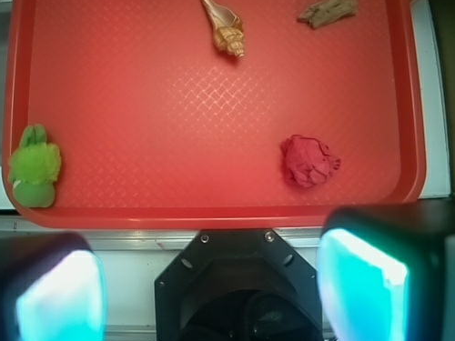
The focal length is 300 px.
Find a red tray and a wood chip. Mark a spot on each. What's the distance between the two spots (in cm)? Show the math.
Red tray: at (209, 208), depth: about 28.0 cm
Wood chip: at (328, 11), depth: about 29.5 cm
Difference across the image: about 22.7 cm
Depth difference = 29.5 - 28.0 = 1.5 cm
Distance = sqrt(difference across the image^2 + depth difference^2) = sqrt(22.7^2 + 1.5^2) = 22.7 cm
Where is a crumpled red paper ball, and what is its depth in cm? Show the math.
Pixel: (308, 161)
Opposite edges: (284, 141), (325, 182)
Apparent size = sqrt((325 - 284)^2 + (182 - 141)^2) = 58 px
Actual size: about 5.3 cm
Distance from the camera = focal length * actual size / apparent size = 300 * 5.3 / 58 = 27.4 cm
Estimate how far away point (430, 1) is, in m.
0.311
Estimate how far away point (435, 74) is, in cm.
31.1
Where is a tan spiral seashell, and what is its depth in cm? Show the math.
Pixel: (224, 25)
Opposite edges: (212, 28), (240, 19)
Apparent size = sqrt((240 - 212)^2 + (28 - 19)^2) = 29 px
Actual size: about 2.8 cm
Distance from the camera = focal length * actual size / apparent size = 300 * 2.8 / 29 = 29.0 cm
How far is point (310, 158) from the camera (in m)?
0.268
